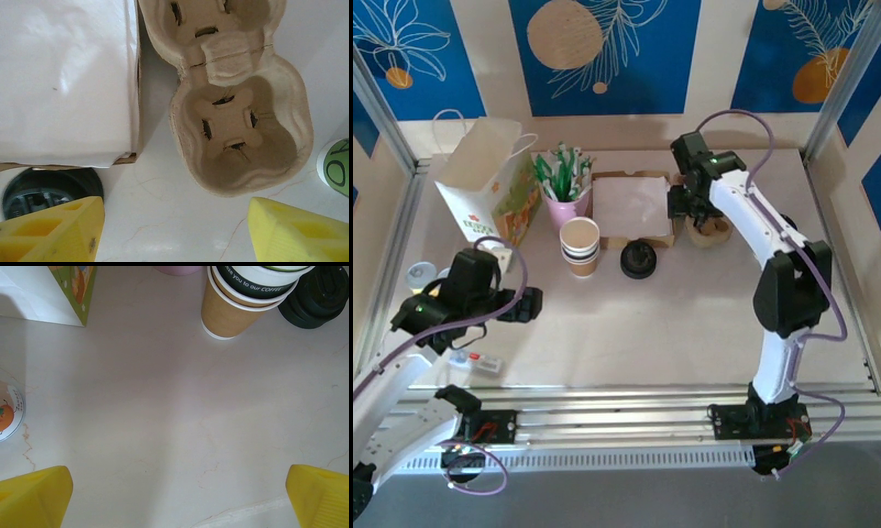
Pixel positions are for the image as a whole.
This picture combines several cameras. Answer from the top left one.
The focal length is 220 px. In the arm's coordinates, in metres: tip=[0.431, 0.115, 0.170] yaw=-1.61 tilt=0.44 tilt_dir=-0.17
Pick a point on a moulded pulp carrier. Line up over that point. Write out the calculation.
Moulded pulp carrier: pixel (240, 131)
Where the gripper would land: (167, 156)
Offset right in the image ≈ 0.068 m
Offset up in the image ≈ 0.031 m
Image right, in the arm's axes = (cos(yaw), sin(yaw)) = (cos(-1.61), sin(-1.61)) = (-0.039, -0.999)
Image up, in the arm's axes = (-sin(yaw), cos(yaw)) = (0.999, -0.039)
Move = offset right × image right + offset up × image up = 0.068 × (-0.039, -0.999) + 0.031 × (0.999, -0.039) = (0.028, -0.069) m
Target = tip + move = (0.431, 0.115) + (0.028, -0.069) = (0.459, 0.046) m
Distance to move = √(0.028² + (-0.069)²) = 0.074 m
Lined up already (within 0.02 m)? 0.074 ≥ 0.02, so no
